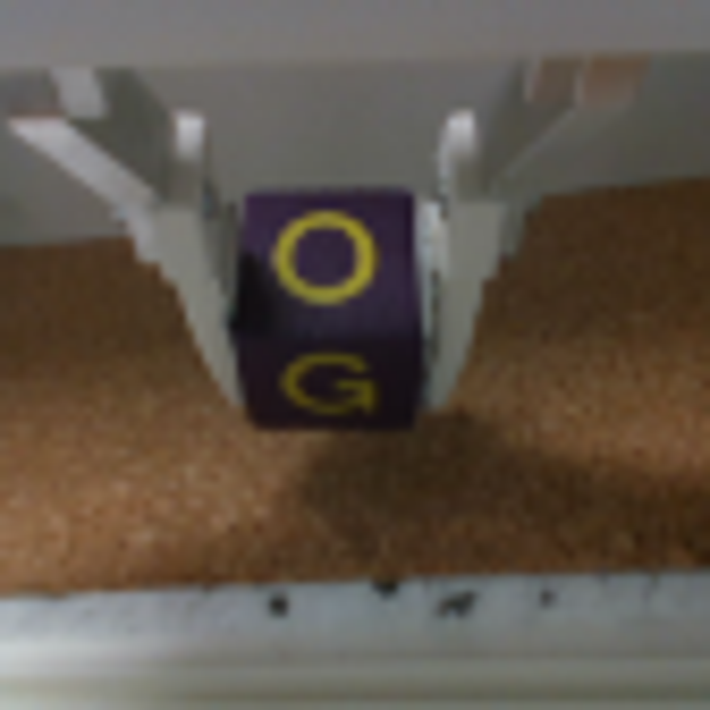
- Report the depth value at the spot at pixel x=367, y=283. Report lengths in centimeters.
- Somewhere near 17.6 cm.
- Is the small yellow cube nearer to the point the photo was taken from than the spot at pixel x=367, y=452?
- I don't see a small yellow cube.
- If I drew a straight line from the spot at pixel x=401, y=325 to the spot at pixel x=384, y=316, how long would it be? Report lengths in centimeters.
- Roughly 0.4 cm.
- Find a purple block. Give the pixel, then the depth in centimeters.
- x=333, y=316, 17.2 cm
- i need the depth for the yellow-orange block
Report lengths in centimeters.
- No yellow-orange block in view, so I can't say.
